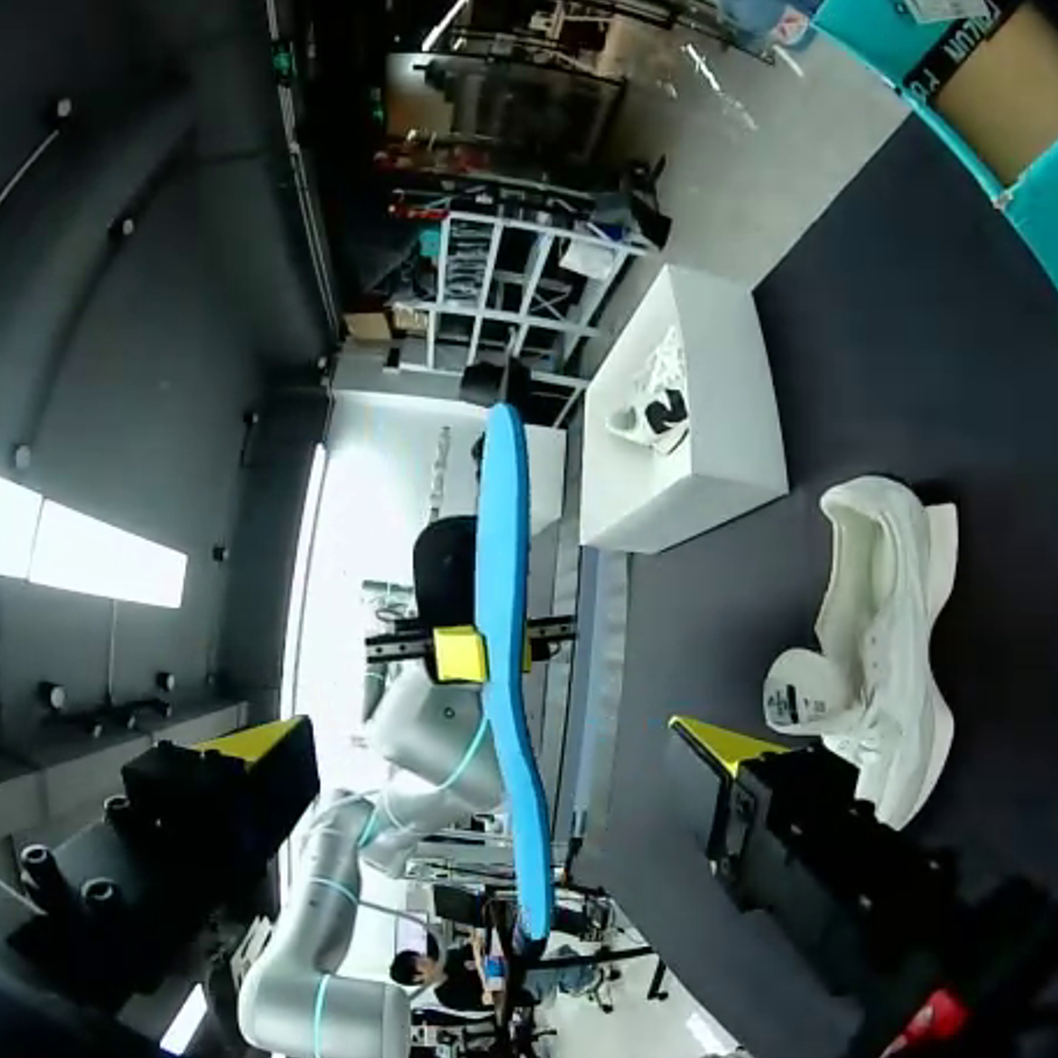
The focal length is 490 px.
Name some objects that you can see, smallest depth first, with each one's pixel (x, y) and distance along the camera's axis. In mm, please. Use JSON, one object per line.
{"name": "white shoe", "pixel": [871, 694], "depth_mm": 240}
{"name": "white box", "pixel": [732, 462], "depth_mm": 475}
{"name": "white shoe", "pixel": [657, 414], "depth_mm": 721}
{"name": "white metal shelf rack", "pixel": [502, 309], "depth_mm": 4021}

